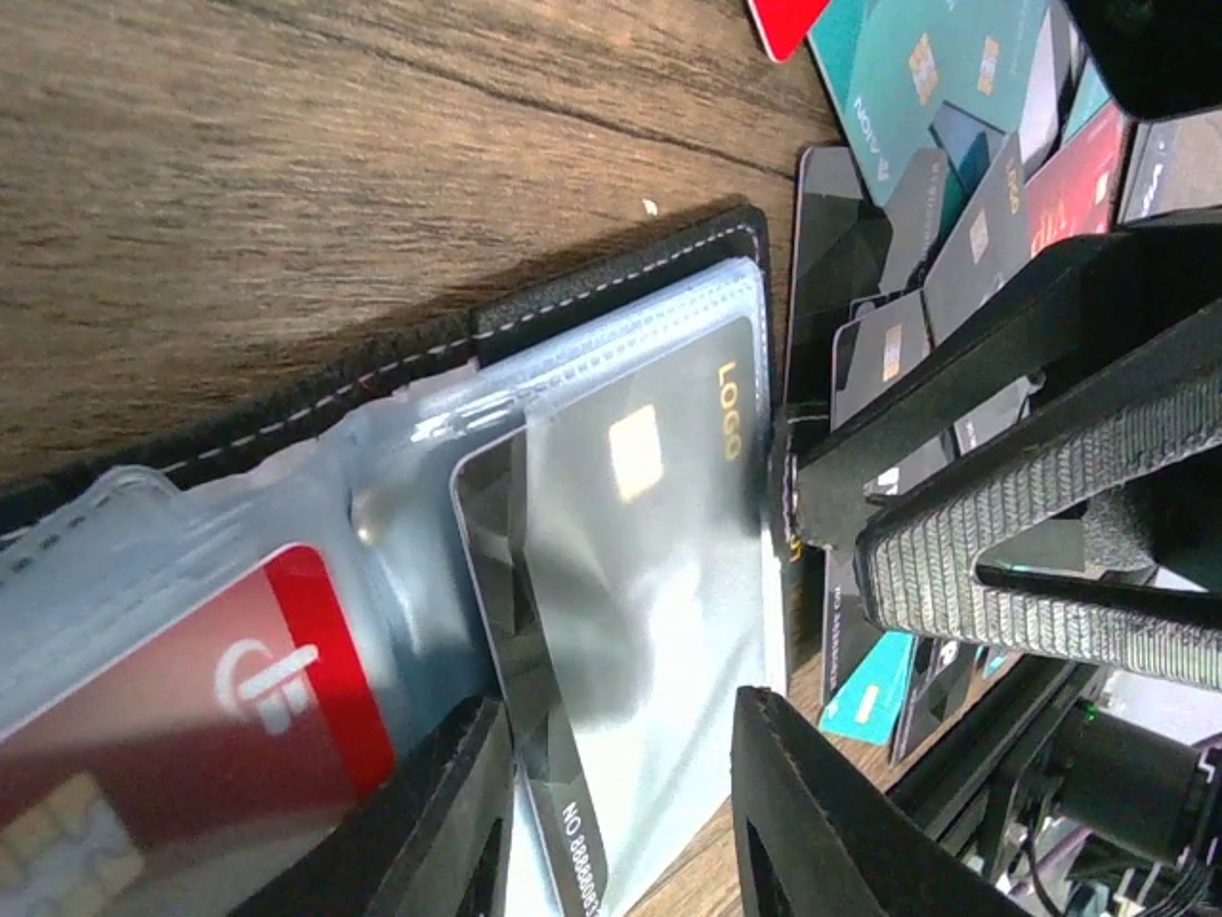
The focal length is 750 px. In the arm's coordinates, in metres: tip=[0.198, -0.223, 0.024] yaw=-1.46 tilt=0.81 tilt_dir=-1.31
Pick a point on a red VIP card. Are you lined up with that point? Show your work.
Red VIP card: at (1072, 191)
Where the gripper would land if lowered vertically: (580, 711)
Offset right in the image ≈ 0.212 m
Offset up in the image ≈ 0.067 m
Image right, in the arm's axes = (cos(yaw), sin(yaw)) = (cos(-1.46), sin(-1.46)) = (0.111, -0.994)
Image up, in the arm's axes = (-sin(yaw), cos(yaw)) = (0.994, 0.111)
Move = offset right × image right + offset up × image up = 0.212 × (0.111, -0.994) + 0.067 × (0.994, 0.111) = (0.090, -0.203) m
Goal = tip + move = (0.198, -0.223) + (0.090, -0.203) = (0.288, -0.426) m
Length of the move = √(0.090² + (-0.203)²) = 0.222 m
Lined up (within 0.02 m)? 0.222 ≥ 0.02, so no
